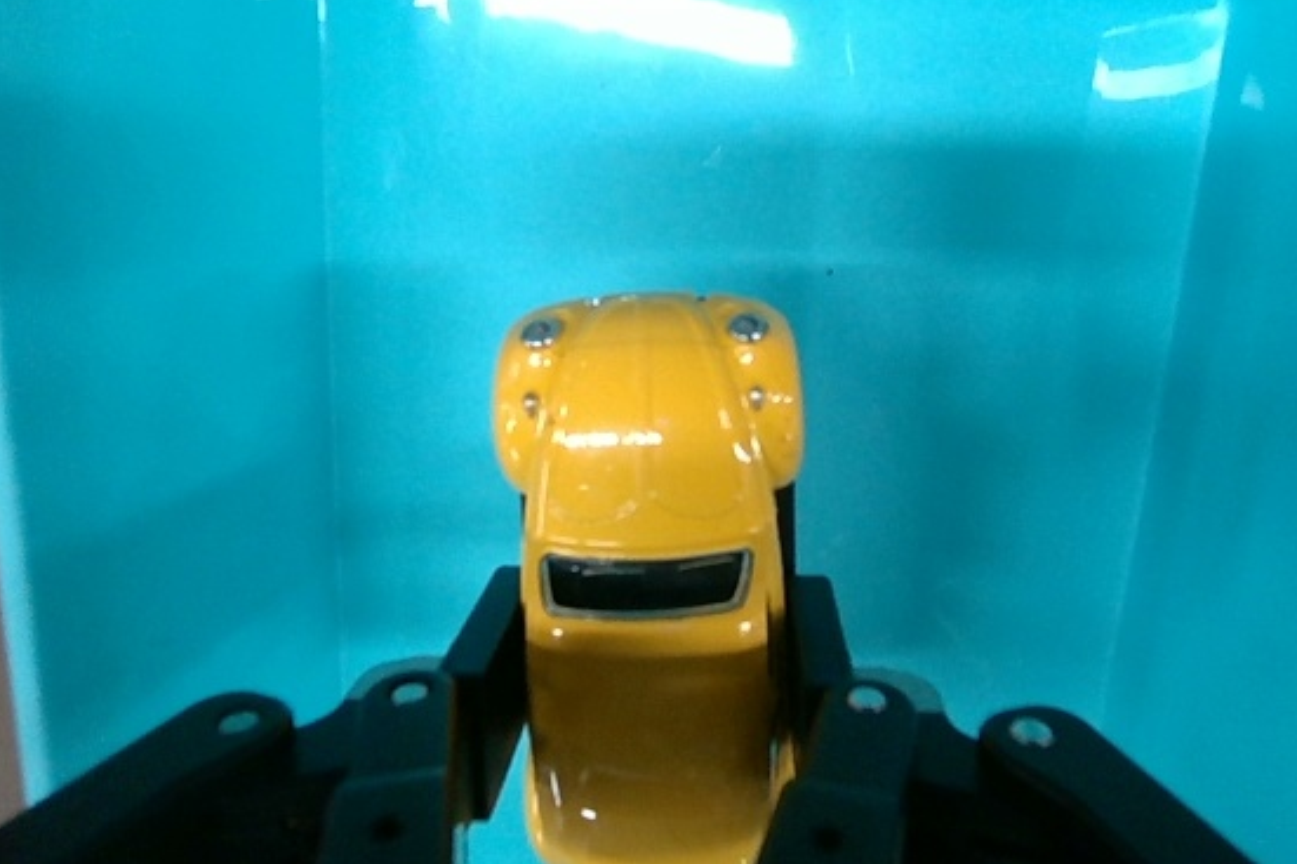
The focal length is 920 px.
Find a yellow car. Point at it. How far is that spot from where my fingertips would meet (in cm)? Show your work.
Where the fingertips would meet: pixel (661, 656), depth: about 16.4 cm
Yellow car: pixel (650, 420), depth: about 13.2 cm
Forward = object depth - fingertip depth = 13.2 - 16.4 = -3.2 cm
Right of the fingertips: about 0.1 cm
Down from the fingertips: about -4.7 cm
Straight-line distance = sqrt(forward^2 + right^2 + down^2) = sqrt((-3.2)^2 + 0.1^2 + (-4.7)^2) = 5.7 cm
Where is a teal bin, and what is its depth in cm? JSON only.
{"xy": [1032, 64], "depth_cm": 22.1}
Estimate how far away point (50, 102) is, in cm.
15.3
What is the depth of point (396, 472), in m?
0.251
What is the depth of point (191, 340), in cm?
19.1
